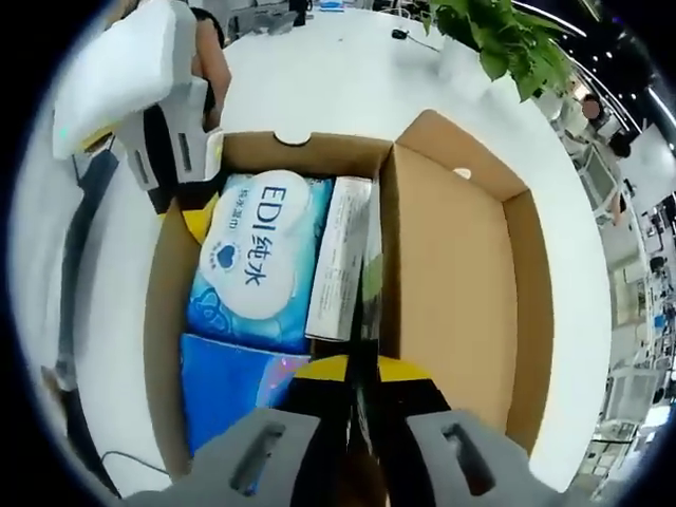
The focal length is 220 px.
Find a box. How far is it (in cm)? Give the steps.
Position in the image: (343, 240)
Edges: (319, 255), (361, 262)
Size in pixels = √((361 - 319)² + (262 - 255)²) = 43 px
True size ≈ 2.7 cm
Distance from the camera = focal length × true size / size in pixels = 220 × 2.7 / 43 = 13.8 cm
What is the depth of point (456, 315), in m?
0.13
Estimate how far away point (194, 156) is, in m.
0.10
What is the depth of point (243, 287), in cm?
13.1
